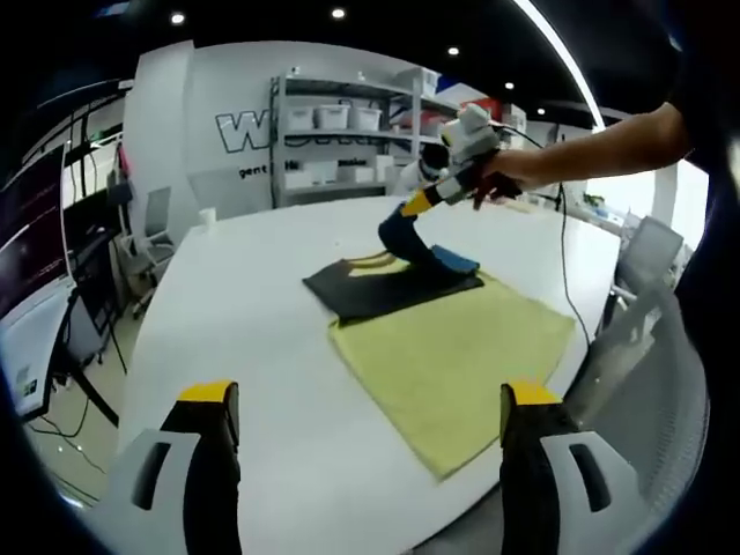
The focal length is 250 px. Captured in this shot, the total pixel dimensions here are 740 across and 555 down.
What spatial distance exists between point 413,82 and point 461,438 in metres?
3.398

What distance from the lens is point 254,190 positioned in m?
2.318

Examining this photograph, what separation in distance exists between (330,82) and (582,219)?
10.953ft

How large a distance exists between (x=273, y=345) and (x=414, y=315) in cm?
20.8

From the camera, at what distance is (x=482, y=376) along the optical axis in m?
0.254

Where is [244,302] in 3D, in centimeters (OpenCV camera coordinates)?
(-22.4, 4.4, 38.0)

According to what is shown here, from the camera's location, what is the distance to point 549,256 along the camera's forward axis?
630mm

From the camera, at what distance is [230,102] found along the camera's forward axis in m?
1.744

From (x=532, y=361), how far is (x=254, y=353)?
367mm

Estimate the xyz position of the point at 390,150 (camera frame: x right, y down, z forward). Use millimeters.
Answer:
(208, -1676, 2973)

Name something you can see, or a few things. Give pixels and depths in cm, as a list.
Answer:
- metal shelf rack (347, 133): 203.4 cm

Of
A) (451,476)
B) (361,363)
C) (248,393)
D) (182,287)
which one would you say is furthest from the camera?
(182,287)

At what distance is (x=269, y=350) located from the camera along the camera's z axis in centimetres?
28.7

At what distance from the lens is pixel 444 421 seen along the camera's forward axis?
0.674 ft

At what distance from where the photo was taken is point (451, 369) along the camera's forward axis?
10.54 inches

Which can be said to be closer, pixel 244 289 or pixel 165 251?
pixel 244 289

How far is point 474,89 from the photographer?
3407 mm
